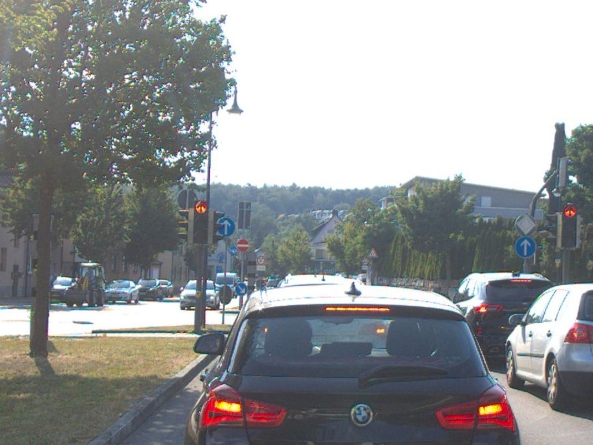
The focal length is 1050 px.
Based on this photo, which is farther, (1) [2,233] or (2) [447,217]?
(1) [2,233]

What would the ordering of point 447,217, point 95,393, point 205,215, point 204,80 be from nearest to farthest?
1. point 95,393
2. point 204,80
3. point 205,215
4. point 447,217

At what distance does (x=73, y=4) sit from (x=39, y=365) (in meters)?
9.67

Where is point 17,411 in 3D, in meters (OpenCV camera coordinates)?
(-2.86, 1.85, 10.75)

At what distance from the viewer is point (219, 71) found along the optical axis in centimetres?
1681

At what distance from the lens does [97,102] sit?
1497 cm

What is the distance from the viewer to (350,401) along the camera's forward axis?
4831mm

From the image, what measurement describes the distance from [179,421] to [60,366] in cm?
554

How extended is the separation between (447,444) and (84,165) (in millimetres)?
12542

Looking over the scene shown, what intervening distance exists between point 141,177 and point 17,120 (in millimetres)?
2128

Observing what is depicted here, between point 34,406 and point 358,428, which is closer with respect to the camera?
point 358,428

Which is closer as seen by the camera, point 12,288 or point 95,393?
point 95,393

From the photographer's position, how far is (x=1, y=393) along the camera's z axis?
40.6 ft

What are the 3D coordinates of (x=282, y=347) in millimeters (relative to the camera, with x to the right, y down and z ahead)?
(-70, 592, 5198)

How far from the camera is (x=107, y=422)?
32.3ft

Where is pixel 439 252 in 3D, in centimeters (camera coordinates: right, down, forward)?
(841, 169, 6178)

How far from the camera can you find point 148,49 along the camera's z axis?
628 inches

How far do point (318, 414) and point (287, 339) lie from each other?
4.42 ft

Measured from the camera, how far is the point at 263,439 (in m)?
4.80

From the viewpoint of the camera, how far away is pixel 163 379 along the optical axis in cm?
1424

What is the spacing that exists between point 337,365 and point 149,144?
11.5 meters

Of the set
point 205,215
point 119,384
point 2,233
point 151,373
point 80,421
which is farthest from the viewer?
point 2,233

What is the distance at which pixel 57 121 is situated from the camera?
15.1 meters
